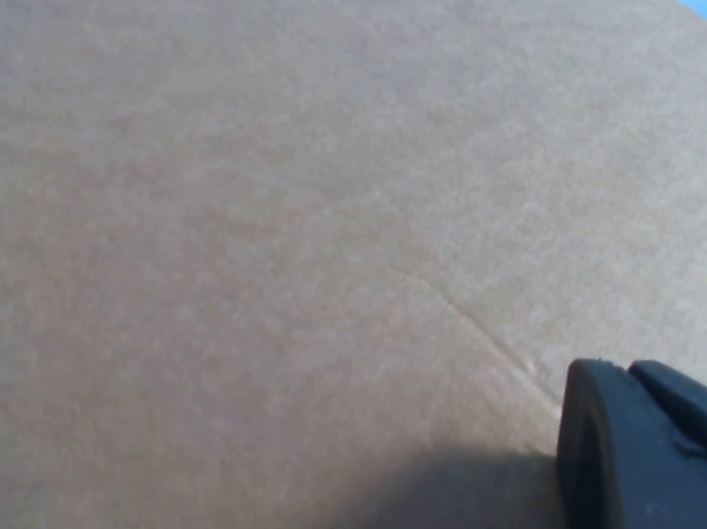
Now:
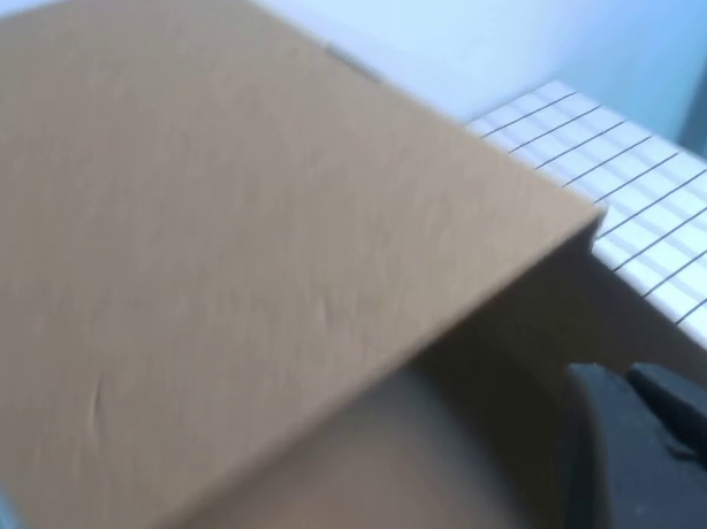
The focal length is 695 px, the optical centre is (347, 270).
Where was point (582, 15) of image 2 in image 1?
out of view
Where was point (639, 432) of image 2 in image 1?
on the gripper
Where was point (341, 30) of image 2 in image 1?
out of view
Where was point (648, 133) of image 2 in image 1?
out of view
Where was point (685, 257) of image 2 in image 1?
out of view
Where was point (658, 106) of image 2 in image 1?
out of view
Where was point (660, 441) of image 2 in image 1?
on the gripper
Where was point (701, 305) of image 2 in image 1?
out of view
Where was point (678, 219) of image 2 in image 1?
out of view
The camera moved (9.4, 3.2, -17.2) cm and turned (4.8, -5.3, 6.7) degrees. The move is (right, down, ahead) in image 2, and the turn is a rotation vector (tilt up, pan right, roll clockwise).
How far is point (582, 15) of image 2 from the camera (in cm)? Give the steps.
Match in image 1: out of view, so can't triangulate
Depth by eye ≈ 85.9 cm
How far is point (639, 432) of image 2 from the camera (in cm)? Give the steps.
Match in image 1: it moves with the camera, so can't triangulate
Depth by eye ≈ 9.0 cm
